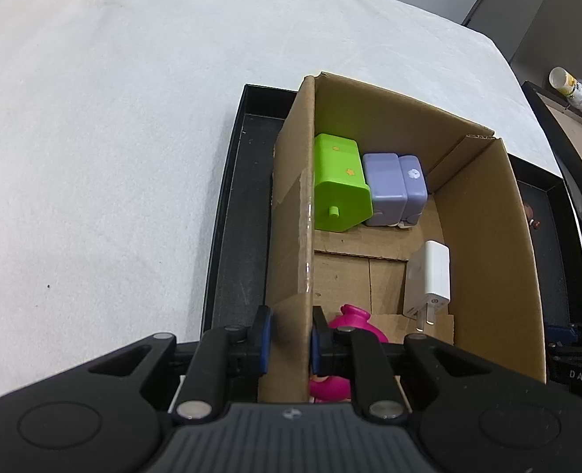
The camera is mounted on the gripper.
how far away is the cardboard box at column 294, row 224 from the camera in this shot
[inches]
about 6.0 in
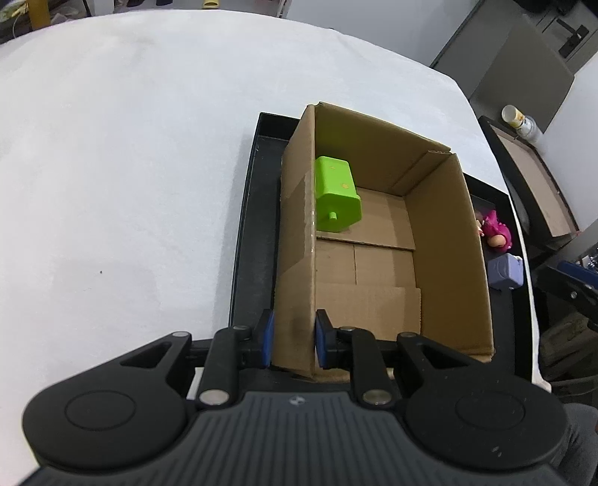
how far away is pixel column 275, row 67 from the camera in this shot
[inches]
about 14.8 in
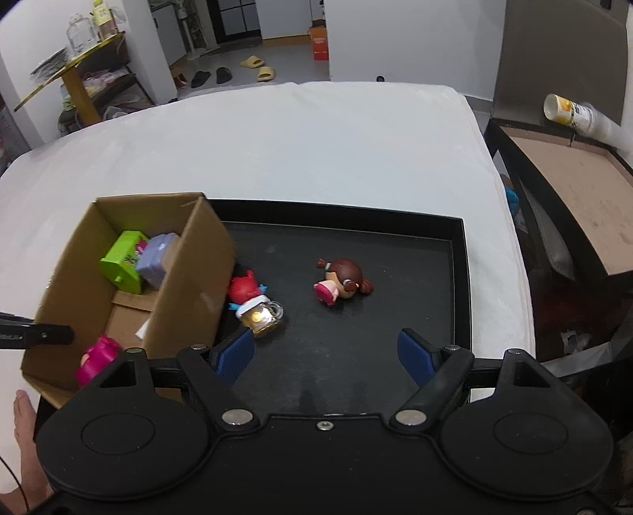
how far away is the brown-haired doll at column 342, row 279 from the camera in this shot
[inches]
about 9.9 in
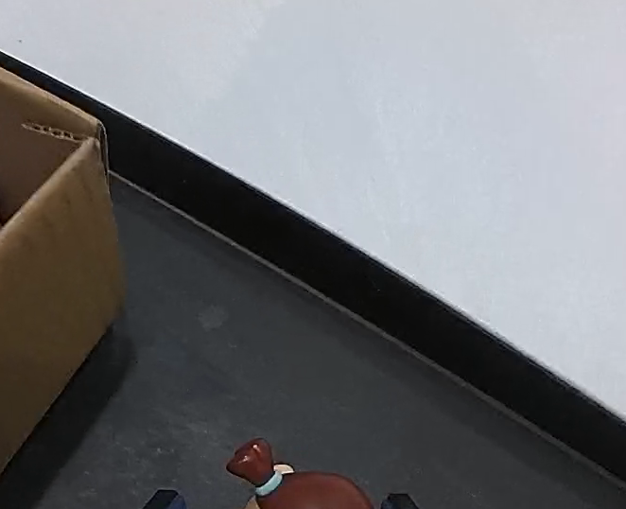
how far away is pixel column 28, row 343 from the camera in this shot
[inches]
about 7.0 in
